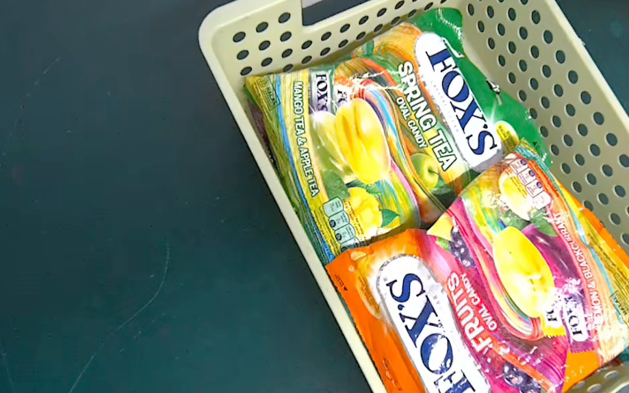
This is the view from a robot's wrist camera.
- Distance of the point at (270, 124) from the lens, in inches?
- 11.8 in
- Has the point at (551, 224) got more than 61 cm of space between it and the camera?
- no
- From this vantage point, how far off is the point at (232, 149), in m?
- 0.330 m
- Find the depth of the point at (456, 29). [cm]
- 32.8 cm
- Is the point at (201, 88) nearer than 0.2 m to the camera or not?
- no
